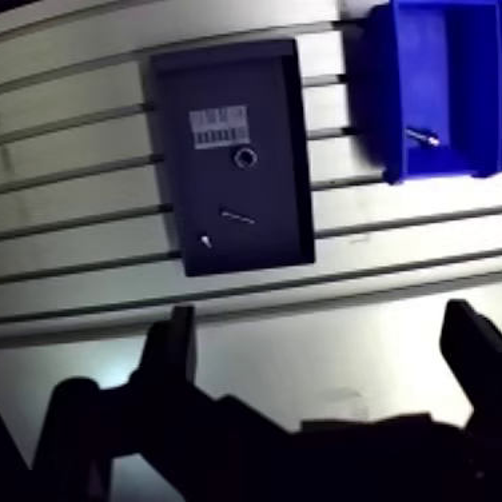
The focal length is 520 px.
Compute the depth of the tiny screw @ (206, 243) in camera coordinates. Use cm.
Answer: 49.6 centimeters
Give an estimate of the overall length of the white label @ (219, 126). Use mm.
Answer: 52 millimeters
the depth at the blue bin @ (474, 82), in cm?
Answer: 41.0 centimeters
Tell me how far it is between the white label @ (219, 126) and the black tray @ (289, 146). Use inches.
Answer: 2.6 inches
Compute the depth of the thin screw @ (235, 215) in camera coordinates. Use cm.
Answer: 48.5 centimeters
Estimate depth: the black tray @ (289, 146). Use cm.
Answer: 46.0 centimeters
